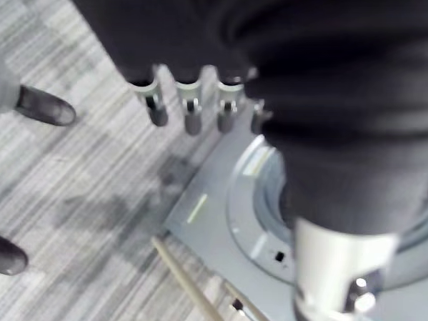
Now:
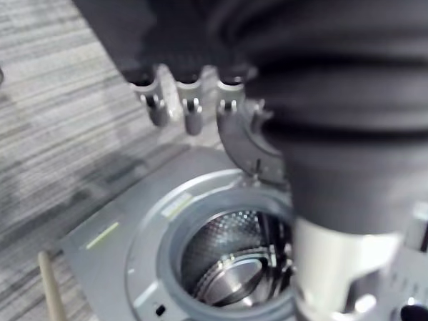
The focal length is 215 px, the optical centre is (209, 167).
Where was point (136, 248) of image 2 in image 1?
[232, 210]
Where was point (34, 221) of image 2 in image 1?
[139, 212]
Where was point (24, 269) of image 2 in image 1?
[145, 254]
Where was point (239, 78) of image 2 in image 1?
on the gripper
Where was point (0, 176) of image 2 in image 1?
[104, 181]
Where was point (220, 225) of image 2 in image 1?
hidden
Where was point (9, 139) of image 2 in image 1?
[99, 148]
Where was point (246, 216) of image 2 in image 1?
hidden
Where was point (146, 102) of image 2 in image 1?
on the gripper
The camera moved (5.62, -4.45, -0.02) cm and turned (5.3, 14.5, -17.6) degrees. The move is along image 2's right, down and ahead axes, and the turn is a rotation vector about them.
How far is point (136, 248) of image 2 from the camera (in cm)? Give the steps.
Same point in image 1: (232, 210)
Lens distortion: small
With the camera's turn undone = (232, 210) rotated by (-5.3, -14.5, 17.6) degrees = (160, 228)
Shift in x = 160 − 136 = 24 px
Pixels from centre = 160 − 209 = -49 px
Depth = (focal length × move right − pixels from centre × move ahead) / shift = (215 × 5.62 − (-49) × (-0.02)) / 24 = (1208.3 − 0.98) / 24 = 1207.32 / 24 = 50.3 cm
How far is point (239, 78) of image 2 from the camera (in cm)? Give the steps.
Same point in image 1: it moves with the camera, so can't triangulate
Estimated depth ≈ 11.4 cm
